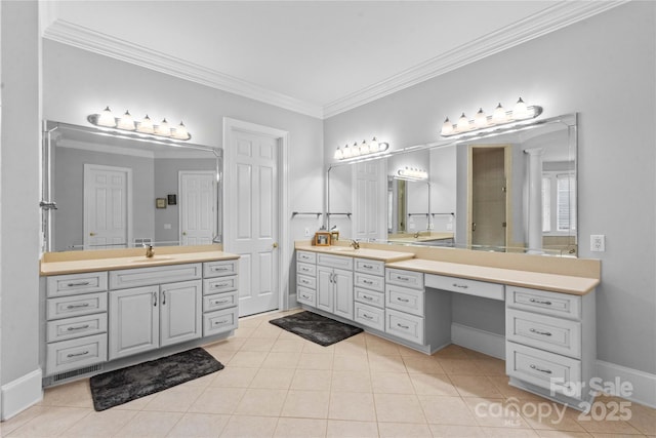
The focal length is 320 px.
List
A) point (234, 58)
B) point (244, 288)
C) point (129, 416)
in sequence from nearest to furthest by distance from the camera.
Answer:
point (129, 416) → point (234, 58) → point (244, 288)

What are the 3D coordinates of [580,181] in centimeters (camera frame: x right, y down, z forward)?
(187, -28, 234)

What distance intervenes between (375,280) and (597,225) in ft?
5.88

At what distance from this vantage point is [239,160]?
3.77 metres

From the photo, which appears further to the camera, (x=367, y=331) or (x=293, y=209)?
(x=293, y=209)

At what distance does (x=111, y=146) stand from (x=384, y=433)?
3189mm

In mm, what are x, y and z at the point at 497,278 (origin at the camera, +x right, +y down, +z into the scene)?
(1221, 428, 2277)

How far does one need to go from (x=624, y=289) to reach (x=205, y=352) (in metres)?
3.28

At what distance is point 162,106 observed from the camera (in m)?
3.20

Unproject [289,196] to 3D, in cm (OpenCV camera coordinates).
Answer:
(-51, -30, 420)

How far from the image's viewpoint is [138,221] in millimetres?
3051

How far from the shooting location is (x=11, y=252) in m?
1.96

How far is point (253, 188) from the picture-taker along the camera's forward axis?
3.93 metres

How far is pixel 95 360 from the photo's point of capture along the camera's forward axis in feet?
7.81

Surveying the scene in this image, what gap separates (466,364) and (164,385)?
2367mm

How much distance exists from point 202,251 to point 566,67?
3.64 meters

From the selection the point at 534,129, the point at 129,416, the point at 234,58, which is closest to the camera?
the point at 129,416

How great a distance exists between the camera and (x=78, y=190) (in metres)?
2.71

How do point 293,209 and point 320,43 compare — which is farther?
point 293,209

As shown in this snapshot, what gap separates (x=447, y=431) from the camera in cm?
180

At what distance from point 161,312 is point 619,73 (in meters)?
3.88

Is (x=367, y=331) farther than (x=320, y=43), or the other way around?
(x=367, y=331)

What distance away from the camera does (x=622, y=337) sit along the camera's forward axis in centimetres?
216
